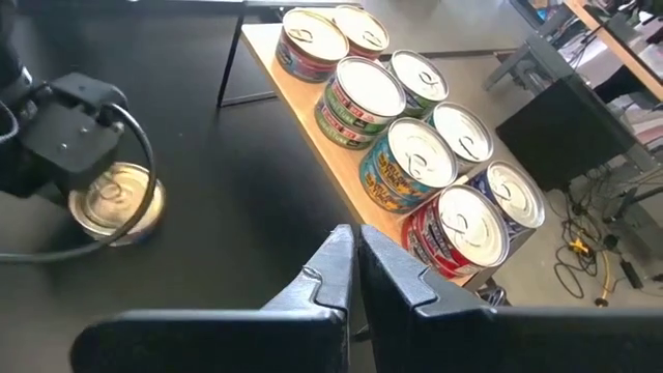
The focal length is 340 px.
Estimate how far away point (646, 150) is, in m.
2.174
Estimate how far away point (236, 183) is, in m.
0.474
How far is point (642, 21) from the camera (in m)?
2.077
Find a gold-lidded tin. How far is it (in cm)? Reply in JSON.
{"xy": [120, 190], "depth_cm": 36.3}
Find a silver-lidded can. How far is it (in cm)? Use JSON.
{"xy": [457, 123], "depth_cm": 40.0}
